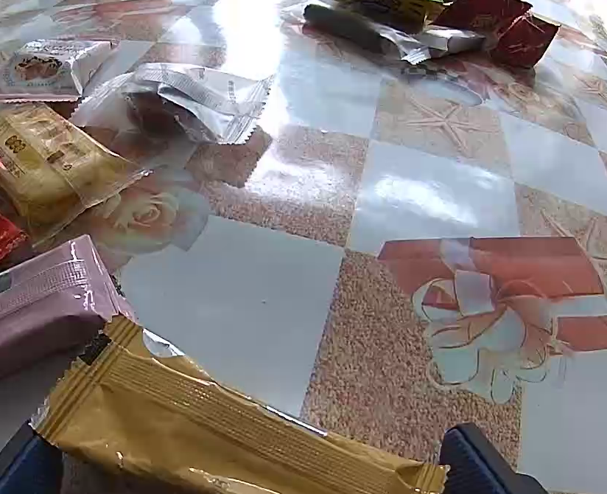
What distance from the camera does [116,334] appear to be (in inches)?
4.28

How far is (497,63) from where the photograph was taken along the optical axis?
270 millimetres

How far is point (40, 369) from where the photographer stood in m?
0.112

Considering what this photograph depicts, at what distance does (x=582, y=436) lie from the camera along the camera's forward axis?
0.116 metres

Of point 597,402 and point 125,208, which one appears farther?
point 125,208

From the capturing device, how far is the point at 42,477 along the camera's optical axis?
84mm

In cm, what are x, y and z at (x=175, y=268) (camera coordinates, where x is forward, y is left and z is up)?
(14.0, 4.0, -0.7)

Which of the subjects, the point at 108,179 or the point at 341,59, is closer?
the point at 108,179

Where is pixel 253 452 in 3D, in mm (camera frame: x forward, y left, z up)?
(92, 10, -45)

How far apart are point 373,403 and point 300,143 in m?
0.110

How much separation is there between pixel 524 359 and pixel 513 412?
19mm

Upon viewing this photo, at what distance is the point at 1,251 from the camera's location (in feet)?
0.410

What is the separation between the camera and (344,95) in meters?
0.214

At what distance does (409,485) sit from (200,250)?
9.5cm

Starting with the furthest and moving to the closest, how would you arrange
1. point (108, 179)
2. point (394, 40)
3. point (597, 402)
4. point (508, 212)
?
point (394, 40)
point (508, 212)
point (108, 179)
point (597, 402)

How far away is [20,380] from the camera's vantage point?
10.9cm

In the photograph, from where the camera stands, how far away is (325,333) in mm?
131

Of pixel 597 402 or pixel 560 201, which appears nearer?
pixel 597 402

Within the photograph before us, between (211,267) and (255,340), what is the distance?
0.096 ft

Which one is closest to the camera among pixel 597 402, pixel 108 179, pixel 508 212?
pixel 597 402

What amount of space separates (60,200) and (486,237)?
154 millimetres

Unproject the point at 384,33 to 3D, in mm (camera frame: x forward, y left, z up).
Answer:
(239, -49, 123)

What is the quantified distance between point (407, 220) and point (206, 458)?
4.28 inches
